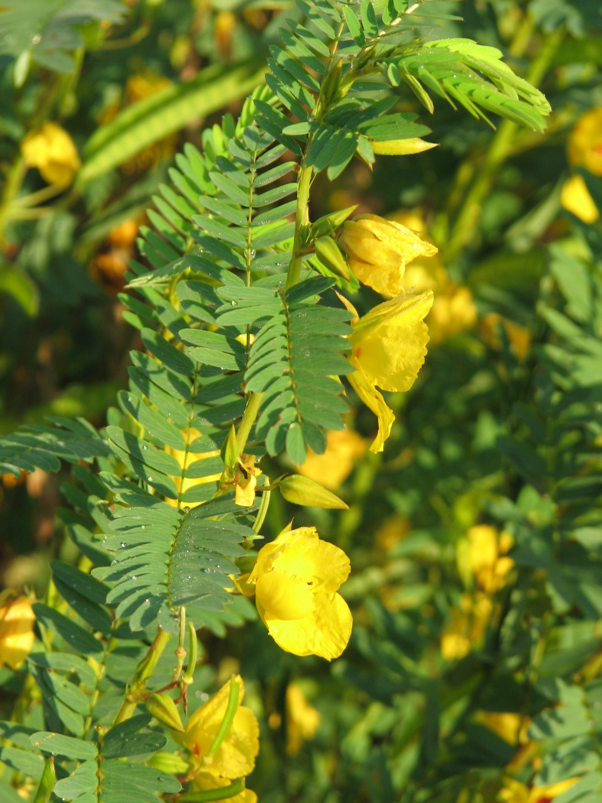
Operator: The yellow blossom cluster at (486, 581) to pixel (225, 243), how far in centimetres?
Robot: 16.3cm.
Operator: Let me know the depth of the slender stem at (299, 226). In centimetres, please.
Robot: 19.7cm.
Operator: What's the distance to the yellow blossom cluster at (486, 581) from the camera position in centimetres?
Robot: 33.9cm.
Operator: Determine the distance from the yellow flower at (388, 354) to the slender stem at (299, 226). In centimetres, please.
Robot: 2.9cm.
Operator: Compared with the yellow flower at (388, 354), is pixel (436, 410) farther from the camera?
Robot: Yes.
Operator: Give the depth of pixel (108, 140) relative to the camera. In centimetres, please.
Robot: 34.3cm.
Operator: Please report the distance between the lens and pixel (484, 459). In centimetres, please.
Robot: 37.4cm.
